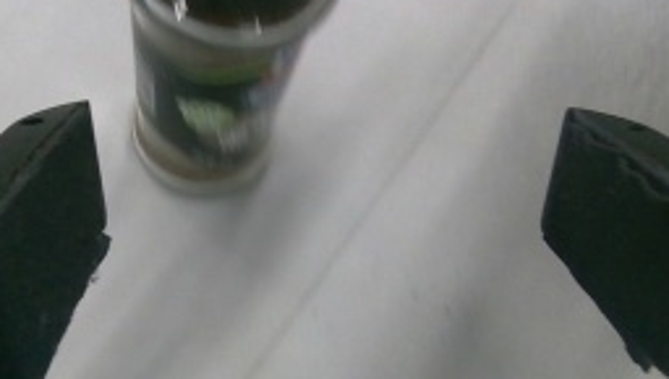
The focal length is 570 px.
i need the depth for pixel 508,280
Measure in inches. about 7 inches
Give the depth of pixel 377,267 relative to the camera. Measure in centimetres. about 17 centimetres
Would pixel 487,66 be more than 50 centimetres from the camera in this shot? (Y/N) N
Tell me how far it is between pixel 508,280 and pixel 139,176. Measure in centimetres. about 12 centimetres
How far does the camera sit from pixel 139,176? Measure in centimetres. about 16 centimetres
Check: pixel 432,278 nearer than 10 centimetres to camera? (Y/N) N
